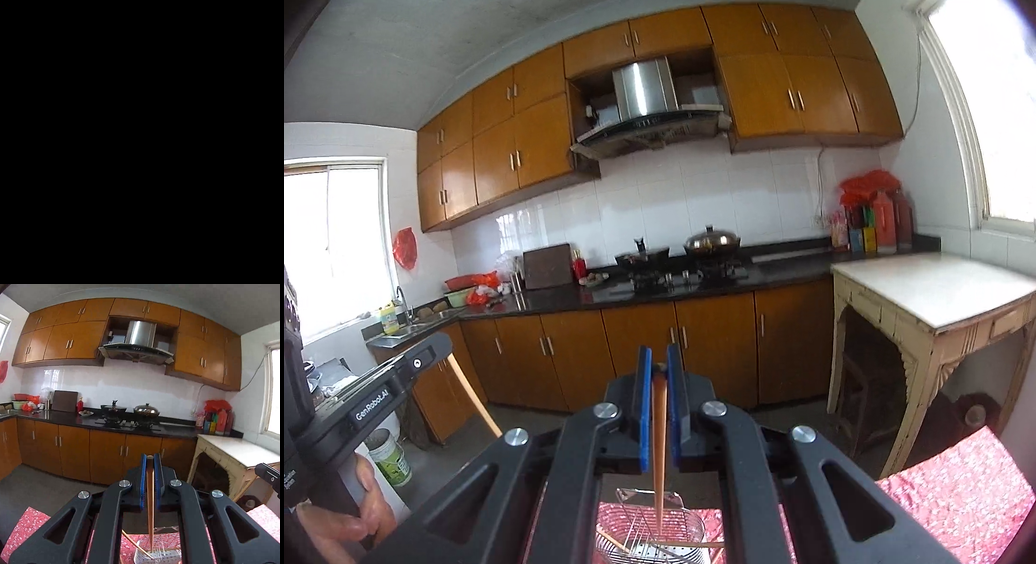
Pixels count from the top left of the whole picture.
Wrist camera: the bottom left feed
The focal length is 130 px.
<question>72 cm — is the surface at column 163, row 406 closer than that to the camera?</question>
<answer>no</answer>
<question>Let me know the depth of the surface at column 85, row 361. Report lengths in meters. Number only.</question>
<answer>1.367</answer>
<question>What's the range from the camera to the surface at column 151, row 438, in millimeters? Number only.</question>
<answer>1292</answer>
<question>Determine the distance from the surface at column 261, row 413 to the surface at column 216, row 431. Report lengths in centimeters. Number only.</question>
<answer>69.5</answer>
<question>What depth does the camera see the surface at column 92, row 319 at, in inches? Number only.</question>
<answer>45.7</answer>
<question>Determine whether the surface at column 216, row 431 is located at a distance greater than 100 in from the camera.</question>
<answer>no</answer>
